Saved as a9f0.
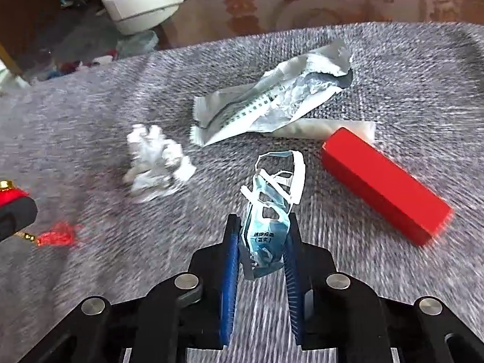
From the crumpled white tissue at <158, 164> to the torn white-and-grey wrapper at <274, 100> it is 0.08 m.
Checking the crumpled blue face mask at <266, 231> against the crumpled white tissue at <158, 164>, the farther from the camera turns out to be the crumpled white tissue.
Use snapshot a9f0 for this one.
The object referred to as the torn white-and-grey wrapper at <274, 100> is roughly 0.13 m long.
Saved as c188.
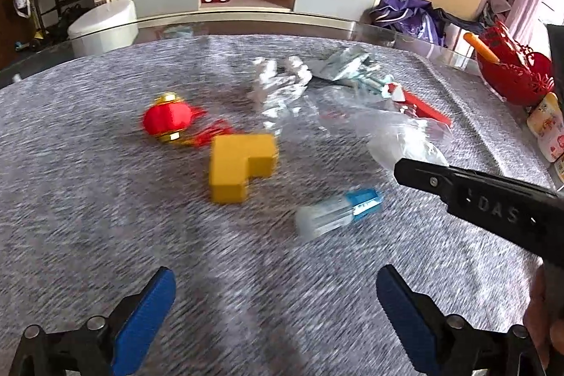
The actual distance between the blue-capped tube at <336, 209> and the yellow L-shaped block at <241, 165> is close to 0.06 m.
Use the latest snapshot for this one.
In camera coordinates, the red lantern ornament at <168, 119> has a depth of 0.16 m.
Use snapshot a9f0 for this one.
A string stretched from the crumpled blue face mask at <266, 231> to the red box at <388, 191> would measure 0.07 m.
